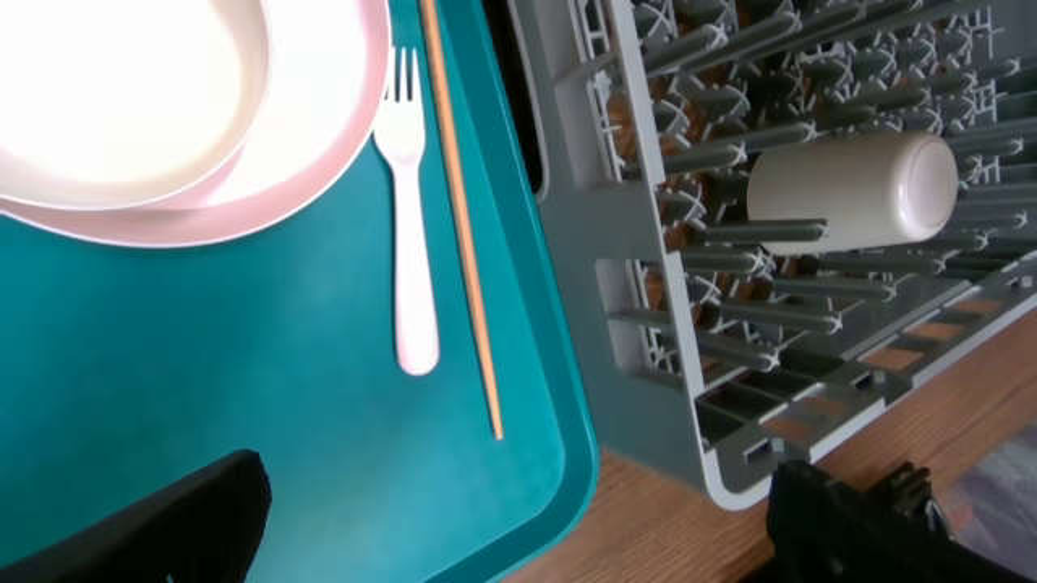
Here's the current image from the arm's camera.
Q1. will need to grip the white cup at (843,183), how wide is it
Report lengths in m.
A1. approx. 0.062 meters

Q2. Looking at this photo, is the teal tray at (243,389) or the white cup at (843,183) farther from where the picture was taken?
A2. the white cup

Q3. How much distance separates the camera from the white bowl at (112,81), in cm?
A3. approx. 20.8 centimeters

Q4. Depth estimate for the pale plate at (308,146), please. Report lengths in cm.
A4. approx. 24.1 centimeters

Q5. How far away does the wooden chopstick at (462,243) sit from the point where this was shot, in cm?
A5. approx. 28.1 centimeters

